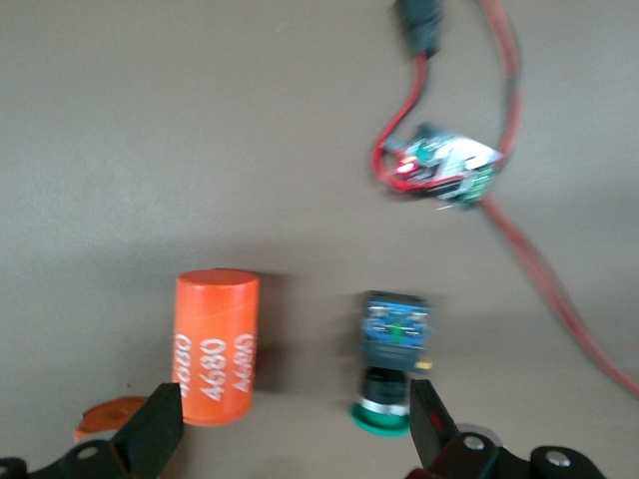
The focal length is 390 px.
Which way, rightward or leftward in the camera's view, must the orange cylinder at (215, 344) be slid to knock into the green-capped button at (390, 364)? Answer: Rightward.
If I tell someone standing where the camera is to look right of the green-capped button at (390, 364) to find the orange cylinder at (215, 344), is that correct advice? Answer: No.
